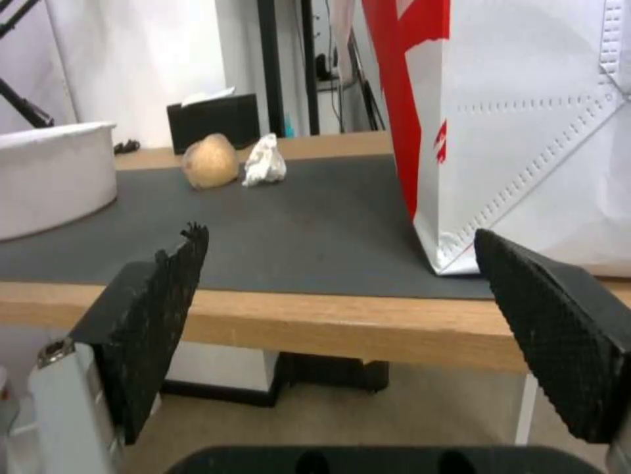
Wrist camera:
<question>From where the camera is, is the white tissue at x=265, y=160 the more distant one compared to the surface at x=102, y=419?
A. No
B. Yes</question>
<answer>B. Yes</answer>
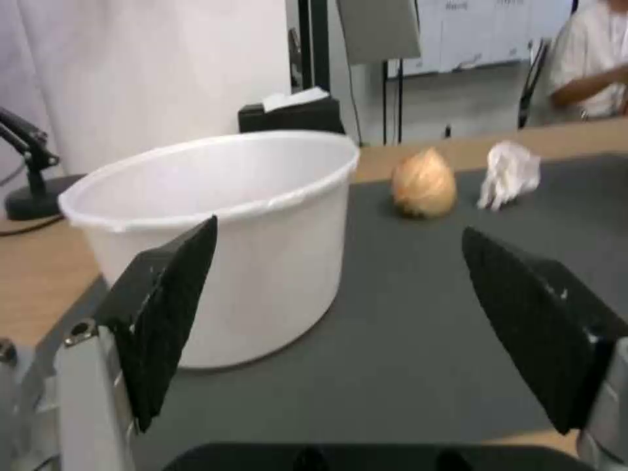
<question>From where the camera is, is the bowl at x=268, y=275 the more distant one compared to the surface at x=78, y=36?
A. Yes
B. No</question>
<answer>B. No</answer>
